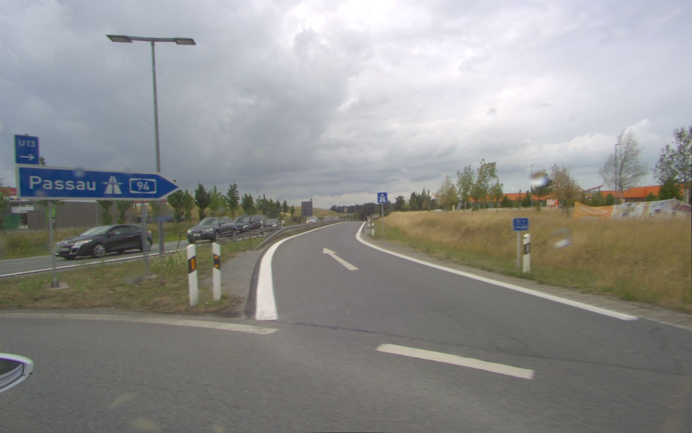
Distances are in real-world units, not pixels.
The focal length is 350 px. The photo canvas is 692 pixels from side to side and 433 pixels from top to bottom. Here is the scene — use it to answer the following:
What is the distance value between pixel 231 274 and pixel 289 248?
6928 millimetres

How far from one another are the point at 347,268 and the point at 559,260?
7147mm

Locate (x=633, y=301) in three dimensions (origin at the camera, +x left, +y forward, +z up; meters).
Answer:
(-4.95, 6.10, -1.30)

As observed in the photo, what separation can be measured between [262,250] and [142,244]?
6.87 metres

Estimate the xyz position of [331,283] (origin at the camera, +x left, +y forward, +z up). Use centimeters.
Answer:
(35, 797, -130)

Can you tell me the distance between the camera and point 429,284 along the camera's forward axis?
765cm

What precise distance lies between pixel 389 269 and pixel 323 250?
576cm

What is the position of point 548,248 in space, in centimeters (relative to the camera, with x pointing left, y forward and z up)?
(-784, 1373, -93)

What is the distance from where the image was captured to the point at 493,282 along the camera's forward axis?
790 cm

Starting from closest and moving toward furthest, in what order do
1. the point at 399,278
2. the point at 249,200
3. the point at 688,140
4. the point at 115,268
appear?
the point at 399,278 → the point at 115,268 → the point at 688,140 → the point at 249,200

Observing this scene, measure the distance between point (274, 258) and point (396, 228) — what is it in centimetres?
2769

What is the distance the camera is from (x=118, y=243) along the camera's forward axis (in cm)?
1634

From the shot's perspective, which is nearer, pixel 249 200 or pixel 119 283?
pixel 119 283

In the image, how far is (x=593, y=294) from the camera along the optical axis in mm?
6665

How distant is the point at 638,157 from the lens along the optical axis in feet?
106

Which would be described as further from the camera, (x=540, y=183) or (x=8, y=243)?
(x=540, y=183)

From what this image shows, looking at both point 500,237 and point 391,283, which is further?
point 500,237

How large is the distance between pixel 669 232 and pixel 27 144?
18435 millimetres

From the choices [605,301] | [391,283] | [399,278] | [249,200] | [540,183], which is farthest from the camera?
[249,200]

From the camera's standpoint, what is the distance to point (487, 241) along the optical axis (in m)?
17.7

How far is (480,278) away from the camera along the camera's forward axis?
8431mm

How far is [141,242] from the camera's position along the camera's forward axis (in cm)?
1759

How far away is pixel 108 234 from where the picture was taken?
635 inches
